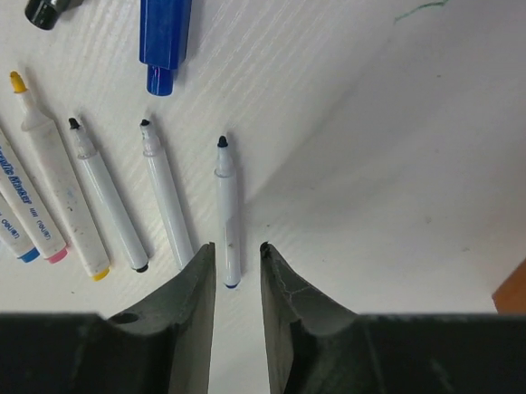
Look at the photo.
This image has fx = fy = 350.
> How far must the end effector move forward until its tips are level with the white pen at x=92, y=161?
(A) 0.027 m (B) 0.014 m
A
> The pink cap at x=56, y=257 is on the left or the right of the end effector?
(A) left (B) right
A
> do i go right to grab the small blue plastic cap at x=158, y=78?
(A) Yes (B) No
B
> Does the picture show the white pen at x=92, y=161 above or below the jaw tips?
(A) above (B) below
A
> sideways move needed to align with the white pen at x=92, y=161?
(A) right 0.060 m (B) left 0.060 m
B
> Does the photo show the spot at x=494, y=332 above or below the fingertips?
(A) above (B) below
B
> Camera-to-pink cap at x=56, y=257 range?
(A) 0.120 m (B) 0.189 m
B
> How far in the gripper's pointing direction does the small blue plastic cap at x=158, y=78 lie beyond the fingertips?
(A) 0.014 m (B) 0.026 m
B
